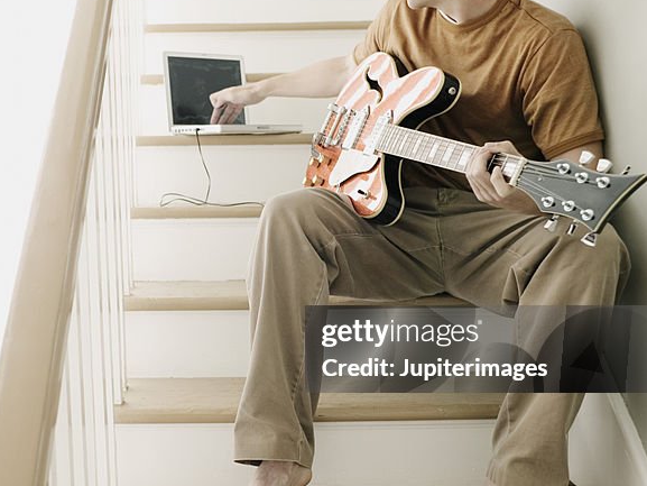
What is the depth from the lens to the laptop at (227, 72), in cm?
222.9
